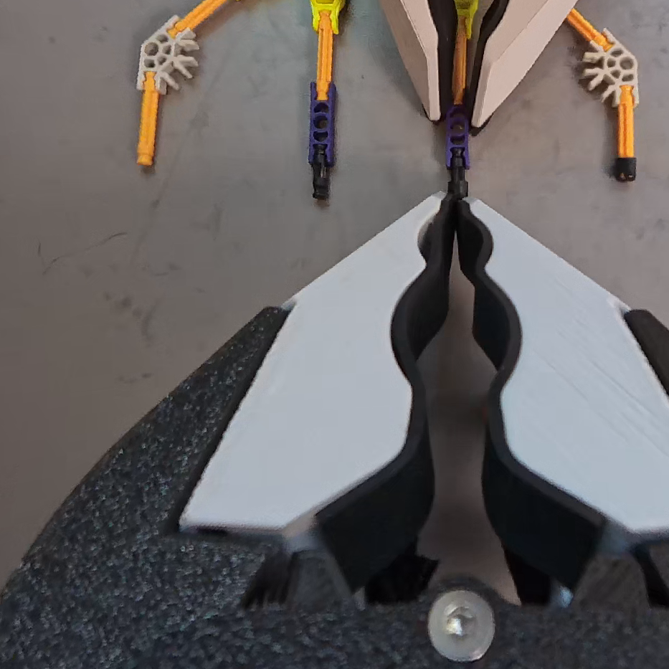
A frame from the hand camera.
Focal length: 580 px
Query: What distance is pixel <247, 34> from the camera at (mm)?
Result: about 161 mm
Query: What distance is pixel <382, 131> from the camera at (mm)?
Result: about 153 mm
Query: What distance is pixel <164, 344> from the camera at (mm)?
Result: about 165 mm
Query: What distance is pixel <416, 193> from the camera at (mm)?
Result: about 151 mm
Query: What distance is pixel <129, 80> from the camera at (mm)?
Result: about 168 mm
